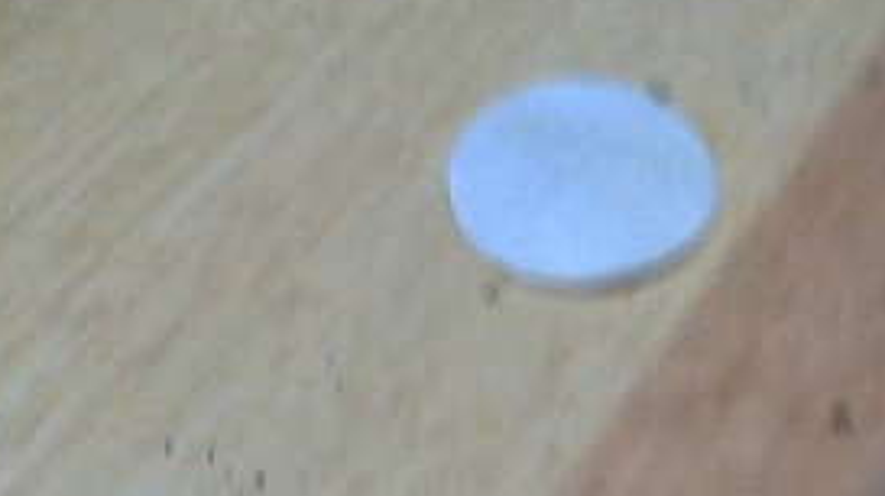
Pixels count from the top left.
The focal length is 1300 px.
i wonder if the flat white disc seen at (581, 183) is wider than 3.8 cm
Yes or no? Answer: no
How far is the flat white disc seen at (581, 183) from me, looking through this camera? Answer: Roughly 12.3 cm from the viewpoint.
